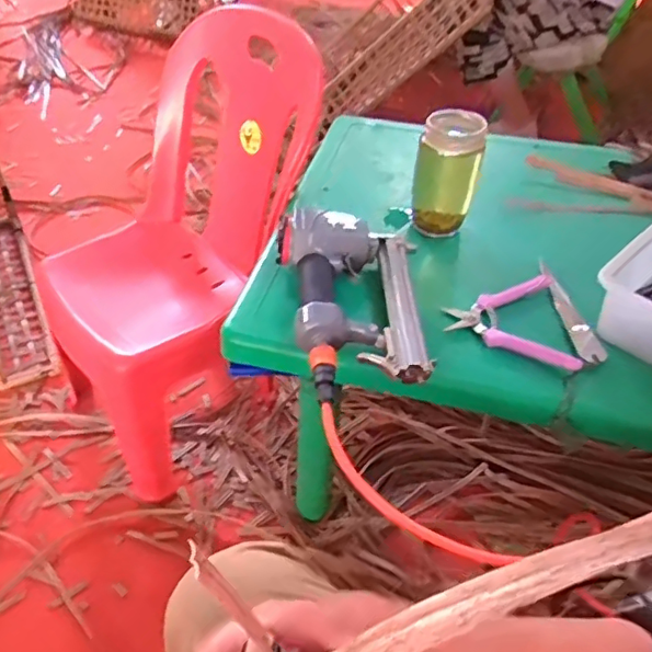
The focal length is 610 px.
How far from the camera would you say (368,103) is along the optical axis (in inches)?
77.98

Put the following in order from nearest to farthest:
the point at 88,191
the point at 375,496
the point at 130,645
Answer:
the point at 375,496 → the point at 130,645 → the point at 88,191

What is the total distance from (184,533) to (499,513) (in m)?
0.551

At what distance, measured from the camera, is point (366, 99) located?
78.57 inches

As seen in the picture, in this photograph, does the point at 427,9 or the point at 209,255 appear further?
the point at 427,9

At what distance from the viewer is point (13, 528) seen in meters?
0.966

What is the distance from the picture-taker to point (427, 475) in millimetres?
1125

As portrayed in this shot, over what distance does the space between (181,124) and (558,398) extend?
73.9 centimetres

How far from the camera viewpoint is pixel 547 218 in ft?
3.198

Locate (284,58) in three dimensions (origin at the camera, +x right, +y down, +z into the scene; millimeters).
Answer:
(-62, -380, 920)

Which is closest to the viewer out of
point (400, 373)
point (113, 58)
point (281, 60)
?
point (400, 373)

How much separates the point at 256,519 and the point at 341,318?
525mm

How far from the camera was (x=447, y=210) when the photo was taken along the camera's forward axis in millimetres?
865

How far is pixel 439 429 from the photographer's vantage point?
1.182 meters

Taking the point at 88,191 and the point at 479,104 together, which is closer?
the point at 88,191

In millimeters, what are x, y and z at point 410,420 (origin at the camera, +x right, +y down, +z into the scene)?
(163, 186, 1198)

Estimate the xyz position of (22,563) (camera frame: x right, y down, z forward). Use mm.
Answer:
(-490, 384, 926)

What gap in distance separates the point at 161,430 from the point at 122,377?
0.411ft

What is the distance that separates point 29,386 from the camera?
1217 millimetres

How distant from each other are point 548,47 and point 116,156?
1.727m

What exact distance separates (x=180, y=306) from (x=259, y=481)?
0.349 meters

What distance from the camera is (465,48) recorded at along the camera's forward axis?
2295mm

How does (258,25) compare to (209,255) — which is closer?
(258,25)
